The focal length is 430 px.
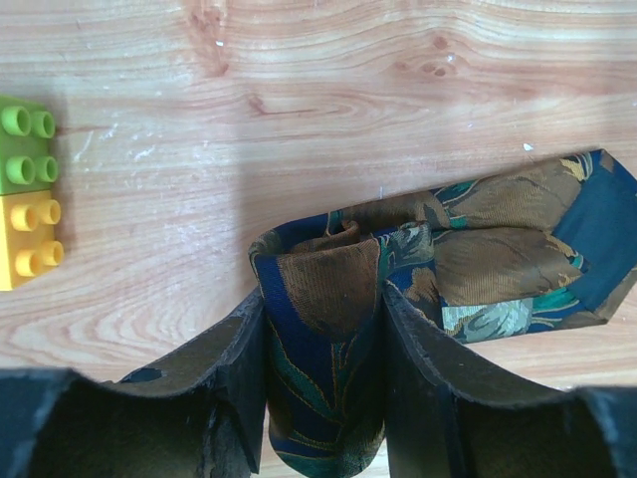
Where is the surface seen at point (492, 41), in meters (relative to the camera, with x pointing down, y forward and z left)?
(-0.082, 0.175, -0.072)

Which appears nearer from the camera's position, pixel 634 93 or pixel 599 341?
pixel 634 93

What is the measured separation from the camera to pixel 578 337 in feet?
0.667

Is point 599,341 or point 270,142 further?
point 599,341

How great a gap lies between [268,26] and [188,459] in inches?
6.14

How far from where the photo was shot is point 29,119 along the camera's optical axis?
0.147m

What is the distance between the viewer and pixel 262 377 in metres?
0.109

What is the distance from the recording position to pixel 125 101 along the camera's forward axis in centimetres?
16.7

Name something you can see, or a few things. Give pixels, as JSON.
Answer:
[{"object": "tie", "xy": [499, 254]}]

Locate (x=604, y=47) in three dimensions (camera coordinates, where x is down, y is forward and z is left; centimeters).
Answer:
(-8.2, 18.0, -12.3)

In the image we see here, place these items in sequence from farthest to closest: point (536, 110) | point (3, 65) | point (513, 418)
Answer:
point (536, 110)
point (3, 65)
point (513, 418)

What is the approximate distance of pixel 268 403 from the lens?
12.1cm

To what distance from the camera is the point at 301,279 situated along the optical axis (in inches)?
4.34

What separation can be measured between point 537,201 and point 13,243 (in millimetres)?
202

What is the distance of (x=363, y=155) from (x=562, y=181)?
0.089 meters

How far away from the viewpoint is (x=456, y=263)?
179mm

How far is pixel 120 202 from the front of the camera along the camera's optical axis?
0.173 meters

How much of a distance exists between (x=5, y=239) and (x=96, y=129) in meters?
0.052
